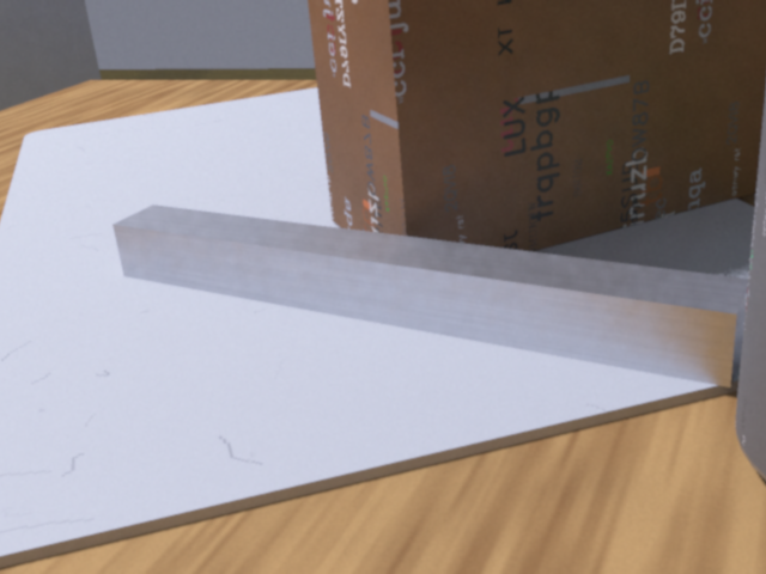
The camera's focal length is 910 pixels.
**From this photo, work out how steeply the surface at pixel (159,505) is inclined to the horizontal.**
approx. 0°

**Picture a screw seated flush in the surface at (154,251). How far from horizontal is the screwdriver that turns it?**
approx. 0°

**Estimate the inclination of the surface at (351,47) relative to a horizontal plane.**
approx. 90°

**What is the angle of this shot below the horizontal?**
approx. 25°

